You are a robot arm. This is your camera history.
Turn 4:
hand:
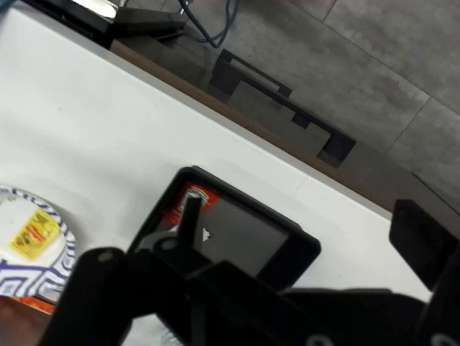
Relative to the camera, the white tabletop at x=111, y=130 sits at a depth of 37.0 cm.
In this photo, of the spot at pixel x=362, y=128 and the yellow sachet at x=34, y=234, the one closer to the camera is the yellow sachet at x=34, y=234.
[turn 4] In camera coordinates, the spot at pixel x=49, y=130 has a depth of 37.0 cm.
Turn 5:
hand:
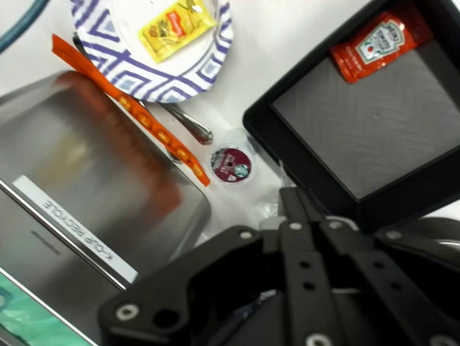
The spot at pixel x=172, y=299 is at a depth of 9.0 cm.
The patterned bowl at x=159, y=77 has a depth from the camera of 34.7 cm.
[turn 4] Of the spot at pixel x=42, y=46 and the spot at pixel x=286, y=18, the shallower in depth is the spot at pixel x=42, y=46.
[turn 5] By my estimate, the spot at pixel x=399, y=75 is 30.2 cm from the camera.
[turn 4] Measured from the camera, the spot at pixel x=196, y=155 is 38.1 cm away.
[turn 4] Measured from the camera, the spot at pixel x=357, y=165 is 53.5 cm away.
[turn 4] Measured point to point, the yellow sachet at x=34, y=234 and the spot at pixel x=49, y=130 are 12.9 cm apart.
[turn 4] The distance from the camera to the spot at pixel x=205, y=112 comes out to 37.3 cm.
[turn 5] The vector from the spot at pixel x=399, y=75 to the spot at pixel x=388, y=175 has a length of 10.0 cm.
